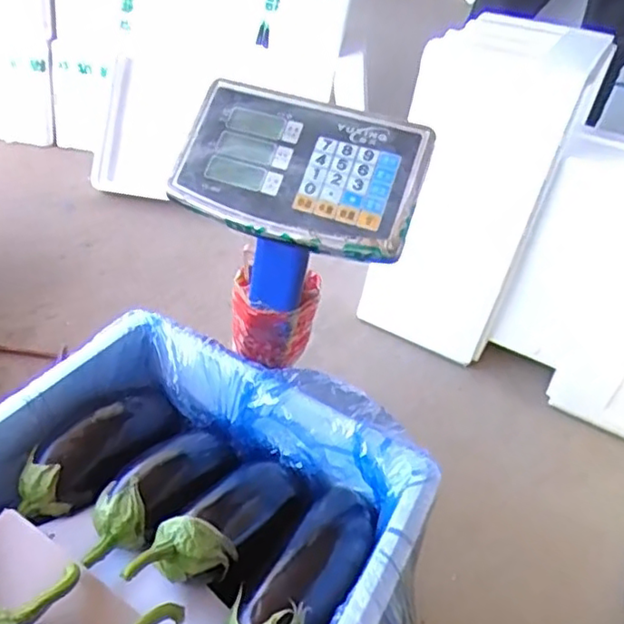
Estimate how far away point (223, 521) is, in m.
0.51
